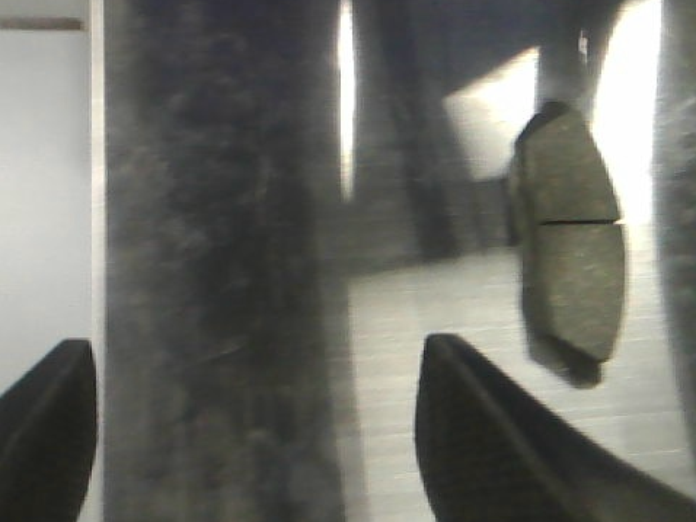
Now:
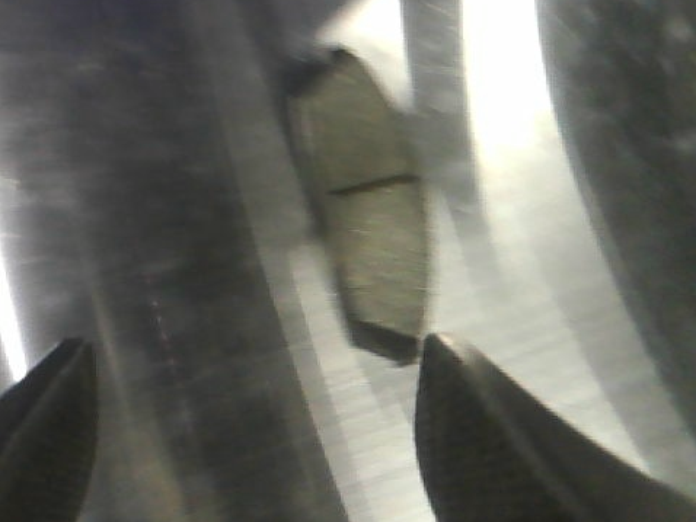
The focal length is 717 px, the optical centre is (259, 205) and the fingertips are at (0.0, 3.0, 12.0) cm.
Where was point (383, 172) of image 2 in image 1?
[592, 214]
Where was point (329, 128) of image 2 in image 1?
[549, 169]
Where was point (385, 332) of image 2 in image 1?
[574, 352]
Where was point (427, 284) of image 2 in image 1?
[620, 318]
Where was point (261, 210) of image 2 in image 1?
[469, 224]
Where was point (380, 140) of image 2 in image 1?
[592, 187]
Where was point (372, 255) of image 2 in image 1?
[571, 282]
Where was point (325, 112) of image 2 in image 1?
[547, 155]
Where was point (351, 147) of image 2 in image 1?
[566, 188]
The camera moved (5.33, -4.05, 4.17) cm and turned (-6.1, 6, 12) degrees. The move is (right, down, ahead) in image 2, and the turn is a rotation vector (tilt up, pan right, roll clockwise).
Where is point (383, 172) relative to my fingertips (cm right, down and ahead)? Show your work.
In image 1: (592, 214)
Lens distortion: small
Corrected for the turn = (592, 214) rotated by (6.1, -6, -12) degrees = (495, 79)
Shift in x = 495 - 383 = 112 px
Pixels from centre = 495 - 259 = 236 px
Depth = (focal length * move right - pixels from centre * move ahead) / shift = (717 * 5.33 - 236 * 4.17) / 112 = (3821.61 - 984.12) / 112 = 2837.49 / 112 = 25.3 cm
Right of the camera = (x - centre x) * depth / focal length = (383 - 259) * 25.3 / 717 = 4.4 cm
Down from the camera = (y - centre y) * depth / focal length = (172 - 205) * 25.3 / 717 = -1.2 cm
Offset = (right, down, depth) - fingertips = (4.4, -1.2, 25.3) - (0.0, 3.0, 12.0) = (4.4, -4.2, 13.3) cm
Between the fingers? no
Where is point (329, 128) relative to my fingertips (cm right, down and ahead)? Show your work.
In image 1: (549, 169)
Lens distortion: small
Corrected for the turn = (549, 169) rotated by (6.1, -6, -12) degrees = (448, 44)
Shift in x = 448 - 329 = 119 px
Pixels from centre = 448 - 259 = 189 px
Depth = (focal length * move right - pixels from centre * move ahead) / shift = (717 * 5.33 - 189 * 4.17) / 119 = (3821.61 - 788.13) / 119 = 3033.48 / 119 = 25.5 cm
Right of the camera = (x - centre x) * depth / focal length = (329 - 259) * 25.5 / 717 = 2.5 cm
Down from the camera = (y - centre y) * depth / focal length = (128 - 205) * 25.5 / 717 = -2.7 cm
Offset = (right, down, depth) - fingertips = (2.5, -2.7, 25.5) - (0.0, 3.0, 12.0) = (2.5, -5.7, 13.5) cm
Between the fingers? no
